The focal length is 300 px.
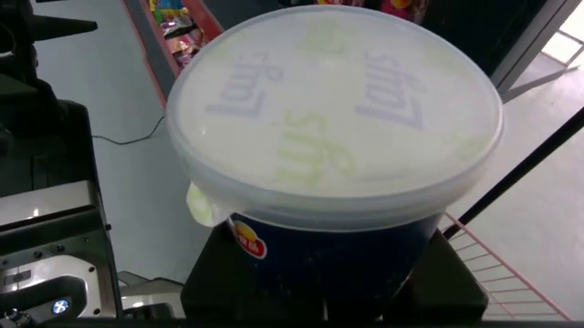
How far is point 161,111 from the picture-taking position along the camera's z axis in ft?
5.413

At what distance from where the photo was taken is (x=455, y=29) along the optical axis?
48.7 cm

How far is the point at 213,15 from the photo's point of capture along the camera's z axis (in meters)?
0.637
